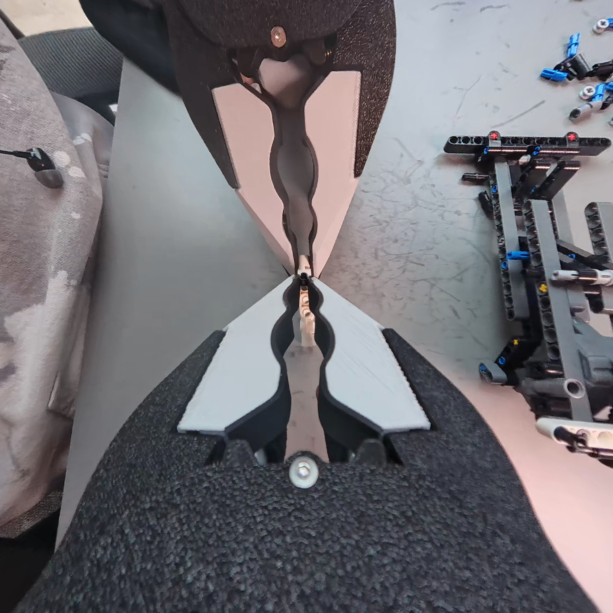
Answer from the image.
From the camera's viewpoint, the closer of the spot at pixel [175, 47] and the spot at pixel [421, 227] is the spot at pixel [175, 47].
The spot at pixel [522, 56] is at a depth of 19.6 centimetres.
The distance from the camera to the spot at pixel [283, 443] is 16.6 centimetres.
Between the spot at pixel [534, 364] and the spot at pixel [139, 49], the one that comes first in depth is the spot at pixel [534, 364].
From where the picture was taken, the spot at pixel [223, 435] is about 6.3 centimetres away.
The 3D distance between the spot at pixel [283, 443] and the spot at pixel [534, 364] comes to 14.4 centimetres.
